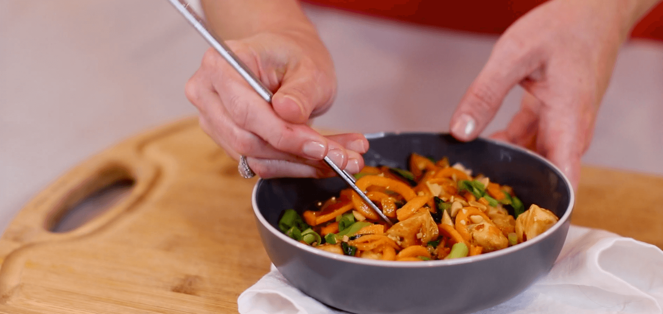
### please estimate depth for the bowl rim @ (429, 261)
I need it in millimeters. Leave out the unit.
426

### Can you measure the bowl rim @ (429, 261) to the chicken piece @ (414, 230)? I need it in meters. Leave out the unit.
0.057

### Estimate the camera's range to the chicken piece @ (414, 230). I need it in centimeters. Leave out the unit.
48.2

